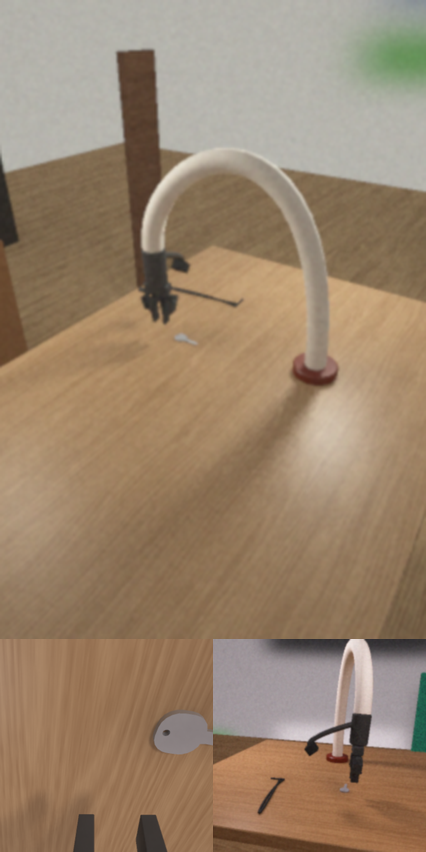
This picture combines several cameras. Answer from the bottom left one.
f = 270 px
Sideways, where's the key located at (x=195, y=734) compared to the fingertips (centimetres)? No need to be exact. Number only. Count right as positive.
4
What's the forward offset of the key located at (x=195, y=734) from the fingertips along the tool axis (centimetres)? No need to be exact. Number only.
4
